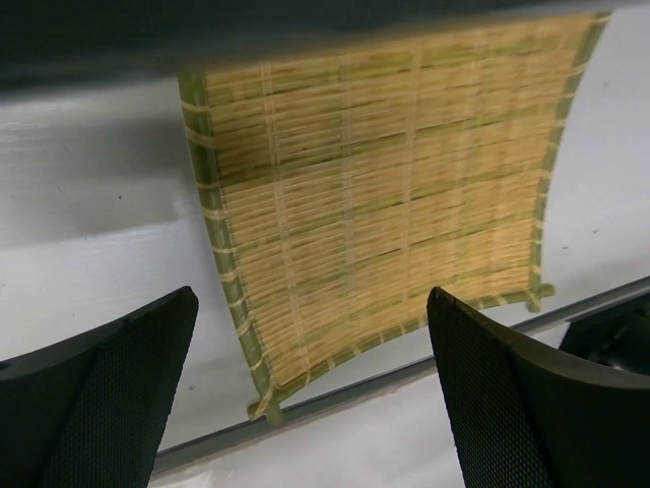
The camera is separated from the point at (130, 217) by 16.4 cm.
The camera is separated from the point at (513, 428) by 7.9 cm.
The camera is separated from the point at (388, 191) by 21.1 cm.
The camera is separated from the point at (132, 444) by 10.0 cm.
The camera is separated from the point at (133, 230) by 16.7 cm.
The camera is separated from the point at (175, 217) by 17.1 cm.
